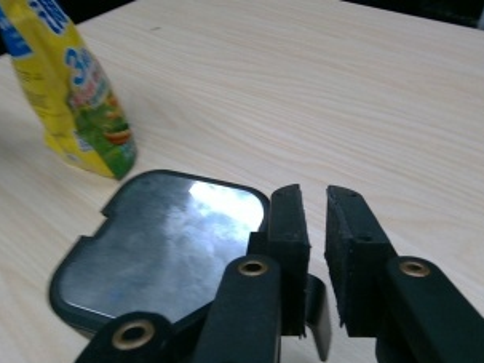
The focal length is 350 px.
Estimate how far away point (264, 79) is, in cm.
38.0
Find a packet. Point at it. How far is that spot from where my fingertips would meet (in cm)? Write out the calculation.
Where the fingertips would meet: pixel (311, 211), depth: about 11.2 cm
Packet: pixel (64, 82), depth: about 22.1 cm
Forward = object depth - fingertip depth = 22.1 - 11.2 = 10.9 cm
Right of the fingertips: about -14.9 cm
Down from the fingertips: about -7.6 cm
Total distance = sqrt(forward^2 + right^2 + down^2) = sqrt(10.9^2 + (-14.9)^2 + (-7.6)^2) = 20.0 cm
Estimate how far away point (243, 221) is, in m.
0.14
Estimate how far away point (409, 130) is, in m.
0.32
